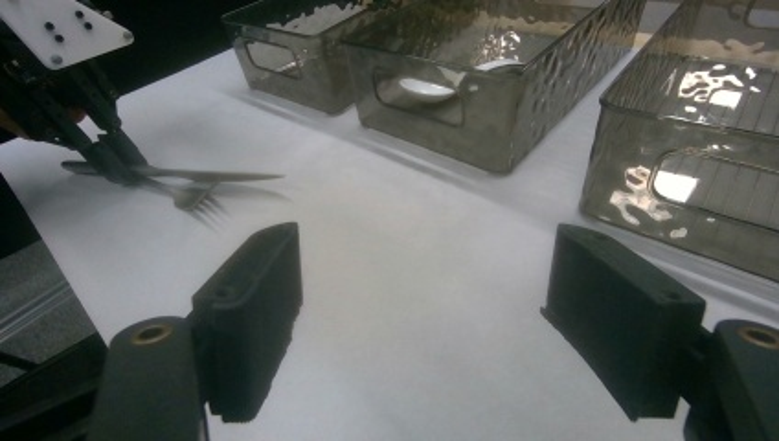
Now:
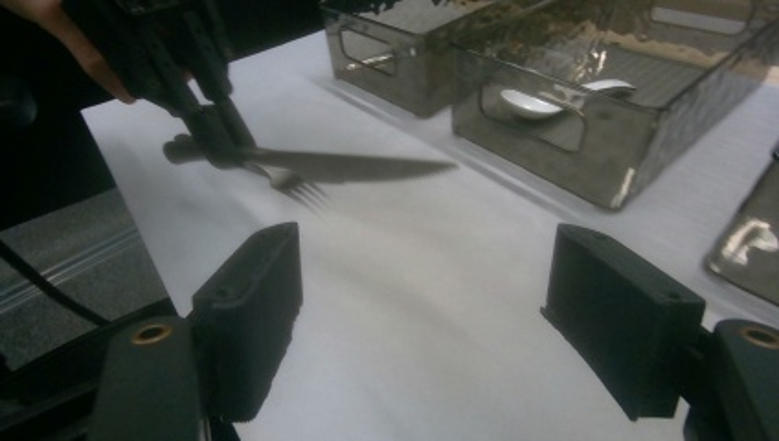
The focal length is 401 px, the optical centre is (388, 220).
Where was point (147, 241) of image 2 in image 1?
[63, 267]
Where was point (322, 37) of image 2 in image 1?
[233, 52]
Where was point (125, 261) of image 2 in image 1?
[75, 308]
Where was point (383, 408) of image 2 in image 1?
[296, 380]
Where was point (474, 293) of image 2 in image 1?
[380, 264]
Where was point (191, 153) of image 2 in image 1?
[100, 174]
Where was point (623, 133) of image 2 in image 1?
[493, 101]
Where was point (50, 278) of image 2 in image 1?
out of view
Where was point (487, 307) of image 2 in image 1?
[392, 275]
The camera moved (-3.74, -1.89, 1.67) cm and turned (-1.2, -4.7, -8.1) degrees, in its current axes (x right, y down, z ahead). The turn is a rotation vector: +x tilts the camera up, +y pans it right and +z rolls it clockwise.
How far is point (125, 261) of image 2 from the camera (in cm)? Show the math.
Same point in image 1: (75, 308)
Lens distortion: small
Without the rotation = (75, 308) rotated by (1.2, 4.7, 8.1) degrees = (118, 255)
Shift in x = 118 − 125 = -7 px, too small to triangulate
Depth ≈ 118.3 cm
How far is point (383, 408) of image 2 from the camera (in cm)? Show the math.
Same point in image 1: (296, 380)
Lens distortion: small
Without the rotation = (296, 380) rotated by (1.2, 4.7, 8.1) degrees = (310, 356)
Shift in x = 310 − 383 = -73 px
Pixels from centre = 310 − 388 = -78 px
Depth = (focal length × move right − pixels from centre × move ahead) / shift = (401 × (-3.74) − (-78) × 1.67) / (-73) = (-1499.74 − (-130.26)) / (-73) = -1369.48 / (-73) = 18.8 cm
